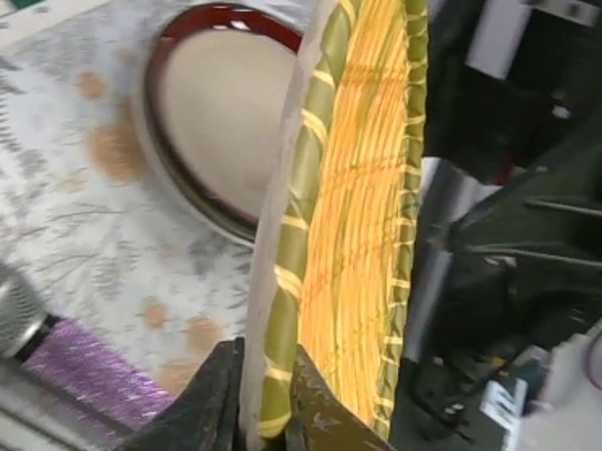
Operator: What depth does the camera see the surface at (452,282) at?
[A] 392 millimeters [B] 270 millimeters [C] 569 millimeters
Robot: C
Operator: What depth does the camera see the surface at (497,146) at?
[A] 349 millimeters [B] 1114 millimeters [C] 624 millimeters
Robot: A
Operator: What depth does the camera see the surface at (369,379) at?
[A] 466 millimeters [B] 232 millimeters [C] 329 millimeters
Robot: B
Operator: What depth does the camera see the surface at (279,282) at?
[A] 53 millimeters [B] 28 millimeters [C] 99 millimeters
Robot: C
Operator: What depth does the camera see the surface at (531,109) at?
[A] 76 millimeters [B] 206 millimeters [C] 338 millimeters [D] 125 millimeters
Robot: C
Operator: What depth does the camera see the surface at (442,377) at?
[A] 2399 millimeters [B] 261 millimeters [C] 547 millimeters [D] 1146 millimeters
Robot: C
